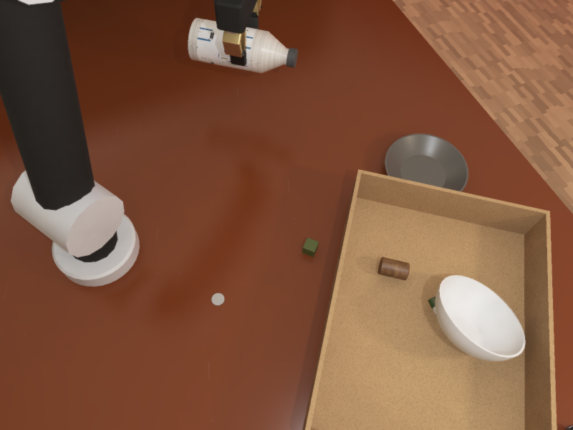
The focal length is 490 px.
The estimated depth of the coin at (218, 299) from the camera is 0.738 metres.
From the viewpoint of this photo, the bottle at (256, 49) is 0.775 metres away.
The range from the camera to the point at (165, 289) is 0.744 metres.
The plate at (427, 161) sits 0.875 metres from the camera.
The extra depth of the bowl at (478, 319) over the point at (63, 93) is 0.242 metres.
In terms of distance to the camera, between the point at (102, 37) and the point at (455, 252) the larger belongs to the point at (102, 37).
Straight-line distance, the bottle at (256, 49) to the plate at (427, 161): 0.358 metres.
